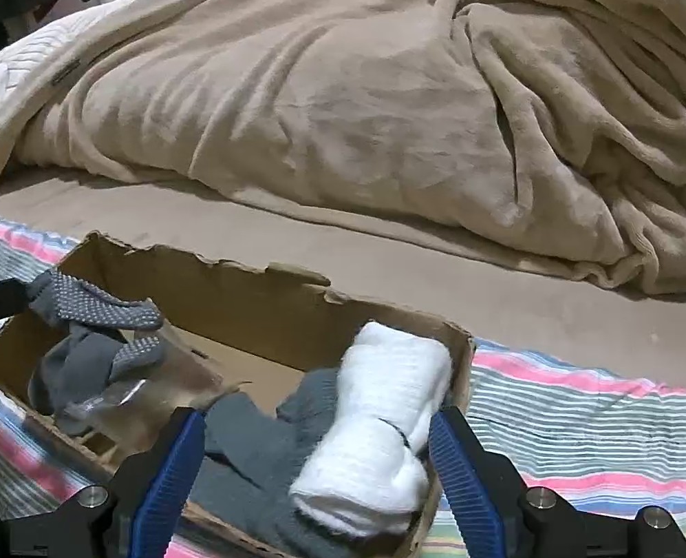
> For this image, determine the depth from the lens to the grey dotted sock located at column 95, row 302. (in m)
0.199 metres.
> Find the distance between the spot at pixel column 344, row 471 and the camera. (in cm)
14.0 centimetres.
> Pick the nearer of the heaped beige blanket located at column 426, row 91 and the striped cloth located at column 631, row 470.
The striped cloth.
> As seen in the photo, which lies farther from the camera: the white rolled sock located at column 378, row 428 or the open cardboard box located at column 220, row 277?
The open cardboard box.
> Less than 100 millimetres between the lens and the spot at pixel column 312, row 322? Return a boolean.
False
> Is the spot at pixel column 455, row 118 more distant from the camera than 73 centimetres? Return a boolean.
False
